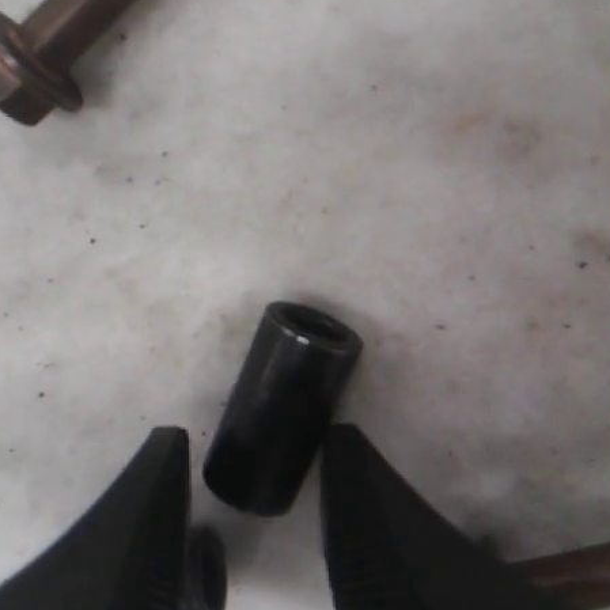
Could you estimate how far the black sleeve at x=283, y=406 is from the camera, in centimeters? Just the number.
11
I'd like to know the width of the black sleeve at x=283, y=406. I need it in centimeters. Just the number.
2
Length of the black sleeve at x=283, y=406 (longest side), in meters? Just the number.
0.04
